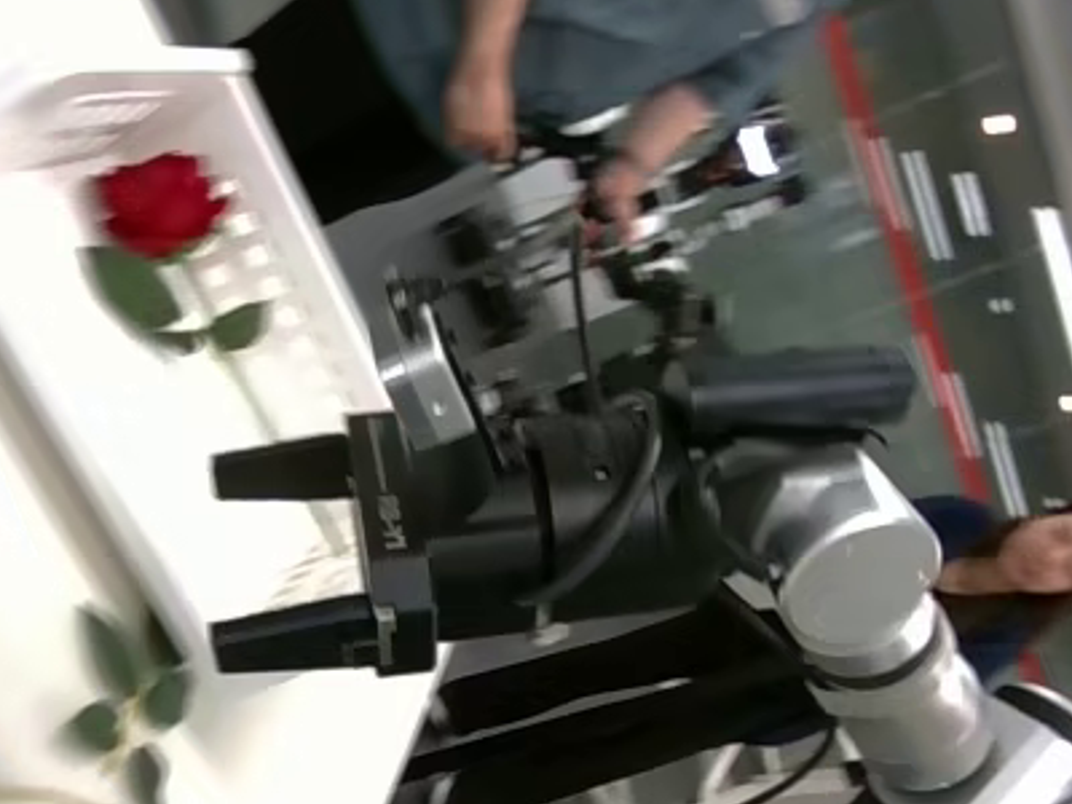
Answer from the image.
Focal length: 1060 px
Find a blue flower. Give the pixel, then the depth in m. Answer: Not visible.
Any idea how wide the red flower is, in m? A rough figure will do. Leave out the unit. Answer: 0.08
